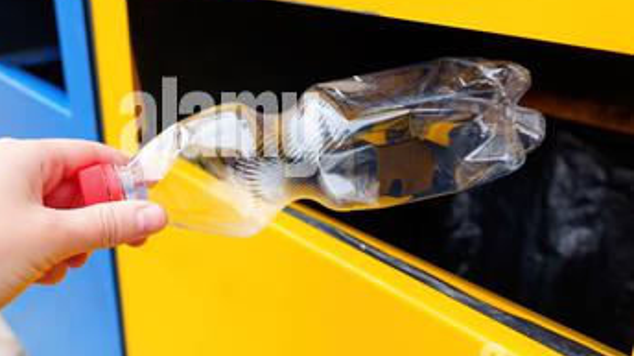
What would you say the width of the empty plastic bottle at (336, 146) is? -> 5.8 cm
How long would the empty plastic bottle at (336, 146) be if I held it up to a ruler? -> 21.0 cm
